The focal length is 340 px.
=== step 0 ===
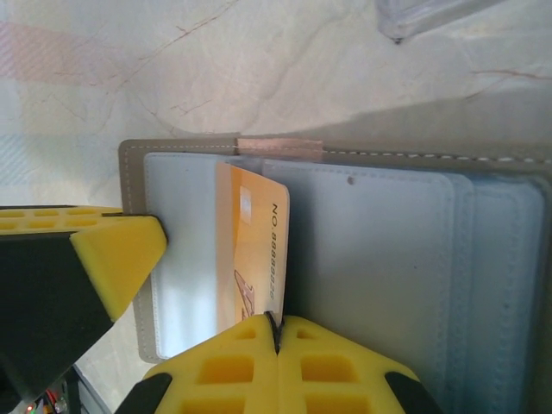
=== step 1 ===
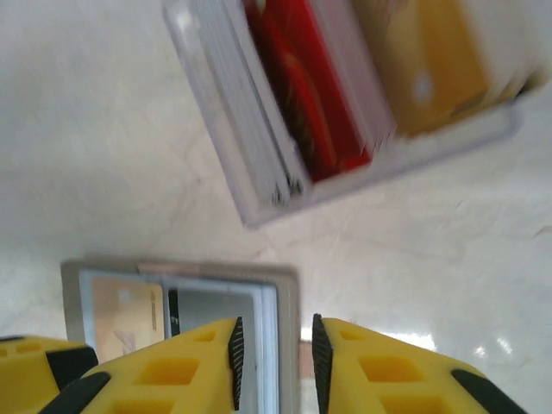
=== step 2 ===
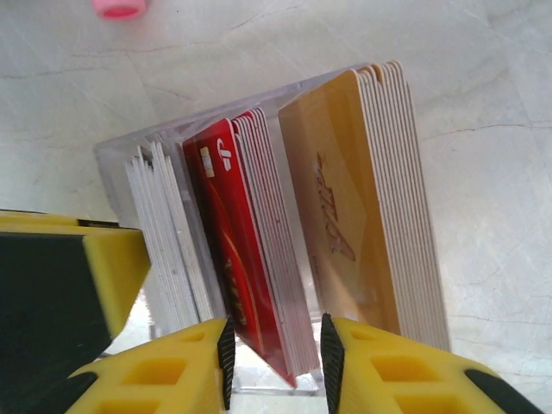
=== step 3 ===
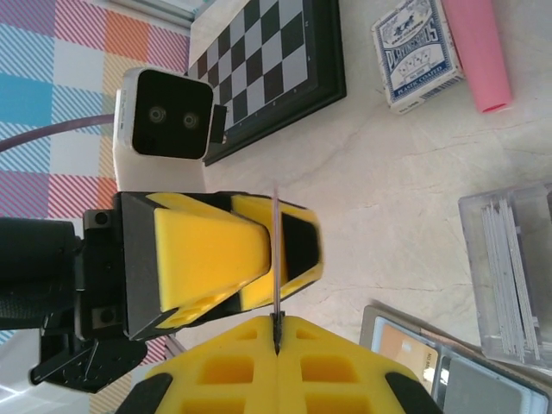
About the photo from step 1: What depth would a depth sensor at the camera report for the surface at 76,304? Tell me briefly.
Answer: 236 mm.
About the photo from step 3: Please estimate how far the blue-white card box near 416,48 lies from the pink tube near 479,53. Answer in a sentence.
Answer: They're about 57 mm apart.
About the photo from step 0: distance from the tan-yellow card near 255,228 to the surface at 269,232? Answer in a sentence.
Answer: I'd say 8 mm.
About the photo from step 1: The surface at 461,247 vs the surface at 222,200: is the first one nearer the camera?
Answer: Yes.
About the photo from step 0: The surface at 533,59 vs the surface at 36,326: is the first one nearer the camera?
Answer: Yes.
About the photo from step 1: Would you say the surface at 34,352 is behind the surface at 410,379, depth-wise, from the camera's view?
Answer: Yes.
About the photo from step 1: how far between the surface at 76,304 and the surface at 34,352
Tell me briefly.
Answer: Around 77 mm, point to point.
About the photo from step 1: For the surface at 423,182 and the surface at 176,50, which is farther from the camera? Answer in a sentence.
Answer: The more distant is the surface at 176,50.
